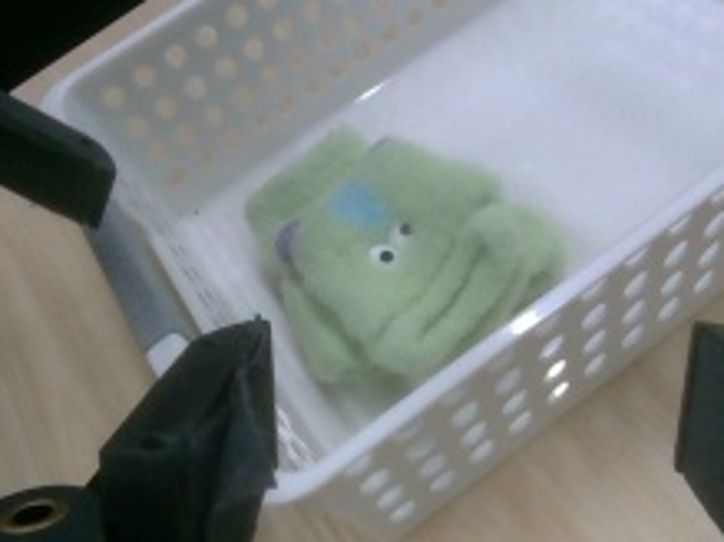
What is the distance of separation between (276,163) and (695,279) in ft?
0.681

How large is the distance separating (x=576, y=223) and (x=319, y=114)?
0.143 meters

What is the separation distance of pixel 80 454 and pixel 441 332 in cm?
16.4

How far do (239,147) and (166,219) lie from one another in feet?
0.157

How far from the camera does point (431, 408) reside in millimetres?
168

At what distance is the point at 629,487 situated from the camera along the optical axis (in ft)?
0.711

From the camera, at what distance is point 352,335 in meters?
0.236

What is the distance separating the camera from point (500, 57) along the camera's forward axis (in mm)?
344

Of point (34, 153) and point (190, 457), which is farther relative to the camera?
point (34, 153)

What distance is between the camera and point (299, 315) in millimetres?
260

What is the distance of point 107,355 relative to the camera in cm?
31.8

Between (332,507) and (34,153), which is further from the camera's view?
(34,153)

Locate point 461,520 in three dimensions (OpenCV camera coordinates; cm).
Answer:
(3.3, 8.2, 22.9)

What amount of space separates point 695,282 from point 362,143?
0.134 metres

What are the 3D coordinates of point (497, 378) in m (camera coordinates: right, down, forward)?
(0.035, 0.027, 0.180)

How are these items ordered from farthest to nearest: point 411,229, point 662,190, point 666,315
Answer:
point 662,190 → point 411,229 → point 666,315

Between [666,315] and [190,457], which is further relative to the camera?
[666,315]

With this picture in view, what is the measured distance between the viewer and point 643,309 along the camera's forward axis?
205 millimetres

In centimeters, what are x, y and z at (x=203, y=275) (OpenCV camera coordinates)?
(-6.7, 0.3, 31.3)

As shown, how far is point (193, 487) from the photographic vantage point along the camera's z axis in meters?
0.067

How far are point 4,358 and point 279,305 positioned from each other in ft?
0.445

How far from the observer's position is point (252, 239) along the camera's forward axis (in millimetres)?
329

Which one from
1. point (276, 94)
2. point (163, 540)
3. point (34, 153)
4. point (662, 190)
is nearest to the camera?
point (163, 540)
